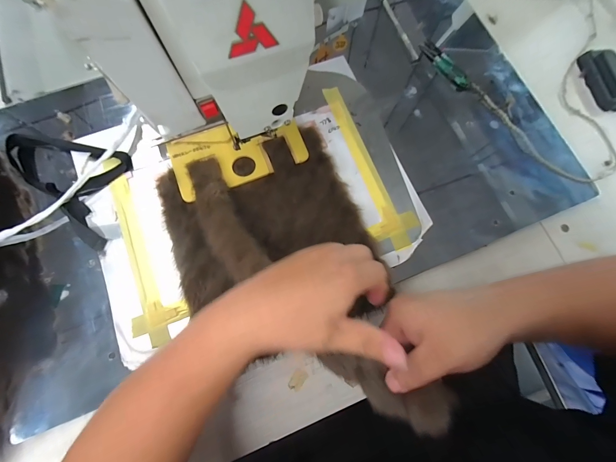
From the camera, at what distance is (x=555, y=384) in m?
0.570

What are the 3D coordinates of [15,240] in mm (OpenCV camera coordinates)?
(-392, 12, 358)

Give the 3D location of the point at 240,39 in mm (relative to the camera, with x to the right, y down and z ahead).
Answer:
(-47, -134, 186)

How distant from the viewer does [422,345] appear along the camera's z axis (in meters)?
0.224

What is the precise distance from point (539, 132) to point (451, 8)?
27.8 centimetres

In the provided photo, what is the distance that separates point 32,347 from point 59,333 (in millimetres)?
44

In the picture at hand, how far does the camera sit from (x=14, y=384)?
327 millimetres

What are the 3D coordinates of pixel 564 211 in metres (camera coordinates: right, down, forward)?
(0.370, -0.028, 0.384)

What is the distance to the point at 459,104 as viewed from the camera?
42.6cm

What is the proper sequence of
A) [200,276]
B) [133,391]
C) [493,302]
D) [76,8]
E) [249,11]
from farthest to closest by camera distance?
[200,276] > [493,302] > [133,391] > [249,11] > [76,8]

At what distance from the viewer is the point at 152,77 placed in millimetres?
196

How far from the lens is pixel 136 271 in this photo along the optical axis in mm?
346

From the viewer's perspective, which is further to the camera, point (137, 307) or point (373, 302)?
point (137, 307)

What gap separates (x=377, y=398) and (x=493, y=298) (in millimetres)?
142

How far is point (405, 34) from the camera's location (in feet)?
1.511

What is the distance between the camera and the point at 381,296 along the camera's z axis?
26.4cm

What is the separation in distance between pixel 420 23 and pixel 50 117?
1.989 ft

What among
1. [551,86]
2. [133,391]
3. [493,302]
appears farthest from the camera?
[551,86]

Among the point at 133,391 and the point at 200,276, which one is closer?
the point at 133,391

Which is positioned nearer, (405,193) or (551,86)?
(405,193)

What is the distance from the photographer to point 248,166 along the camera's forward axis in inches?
14.69

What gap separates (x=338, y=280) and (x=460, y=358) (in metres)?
0.116

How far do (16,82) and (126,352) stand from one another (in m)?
0.461
